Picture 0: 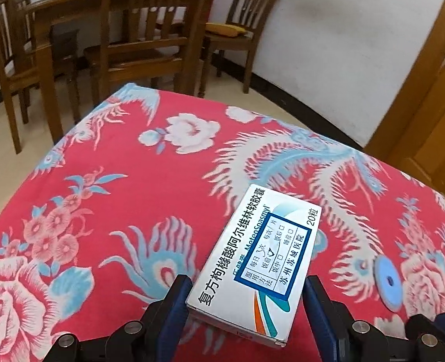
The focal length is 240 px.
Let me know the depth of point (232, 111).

Approx. 298 millimetres

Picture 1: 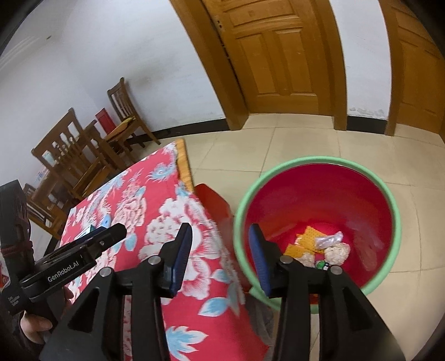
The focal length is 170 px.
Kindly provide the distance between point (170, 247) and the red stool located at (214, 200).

Approx. 336 millimetres

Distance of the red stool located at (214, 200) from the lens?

Approx. 426 millimetres

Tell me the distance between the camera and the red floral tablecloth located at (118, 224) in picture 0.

Approx. 159 millimetres

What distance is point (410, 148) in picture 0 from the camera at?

Approx. 1163 millimetres

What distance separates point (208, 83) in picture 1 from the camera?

Approx. 1188 millimetres

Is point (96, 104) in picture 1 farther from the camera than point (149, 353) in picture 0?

Yes

